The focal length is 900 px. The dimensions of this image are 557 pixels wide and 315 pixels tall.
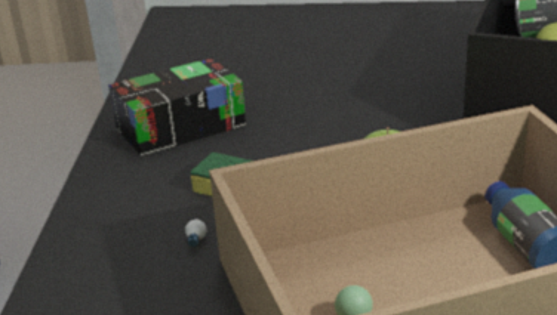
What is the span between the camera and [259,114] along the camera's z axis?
136.8cm

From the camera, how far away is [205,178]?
116.2 cm

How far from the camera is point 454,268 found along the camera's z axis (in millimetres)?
1002

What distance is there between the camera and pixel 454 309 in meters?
0.779

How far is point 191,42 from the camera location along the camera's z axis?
1.628m

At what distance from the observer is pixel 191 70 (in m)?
1.344

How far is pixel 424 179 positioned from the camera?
42.22 inches

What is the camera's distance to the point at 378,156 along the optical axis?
1.036 m
